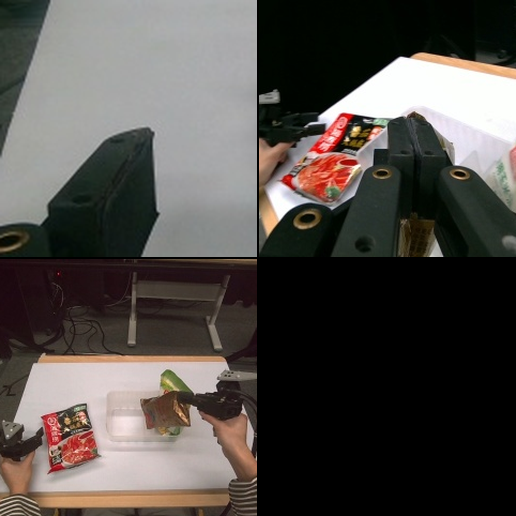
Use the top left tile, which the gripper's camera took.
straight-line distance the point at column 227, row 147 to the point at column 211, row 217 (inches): 1
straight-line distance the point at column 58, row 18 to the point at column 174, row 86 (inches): 3
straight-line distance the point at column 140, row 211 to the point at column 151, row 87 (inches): 3
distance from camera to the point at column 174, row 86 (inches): 7
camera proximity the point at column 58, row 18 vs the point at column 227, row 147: point at column 227, row 147
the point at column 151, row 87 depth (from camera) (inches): 7
